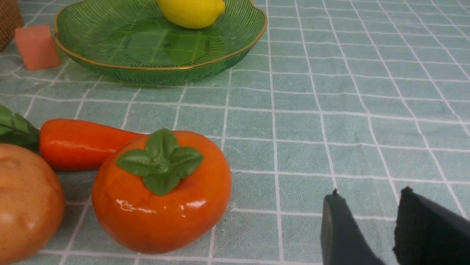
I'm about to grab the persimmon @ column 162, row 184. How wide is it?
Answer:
8.8 centimetres.
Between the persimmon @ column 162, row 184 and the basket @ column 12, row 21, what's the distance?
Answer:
38.7 centimetres.
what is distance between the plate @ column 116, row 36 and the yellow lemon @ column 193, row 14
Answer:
10.5 centimetres.
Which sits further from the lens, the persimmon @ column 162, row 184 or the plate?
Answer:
The plate.
